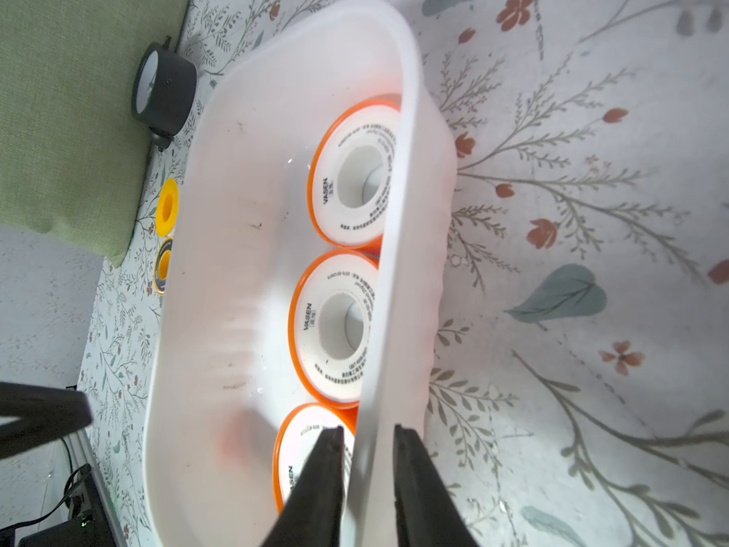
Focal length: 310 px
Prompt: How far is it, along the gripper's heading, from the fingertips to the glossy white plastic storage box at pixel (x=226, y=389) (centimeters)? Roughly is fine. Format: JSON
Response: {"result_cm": 10}

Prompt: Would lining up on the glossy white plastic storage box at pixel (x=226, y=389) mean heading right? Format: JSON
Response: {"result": false}

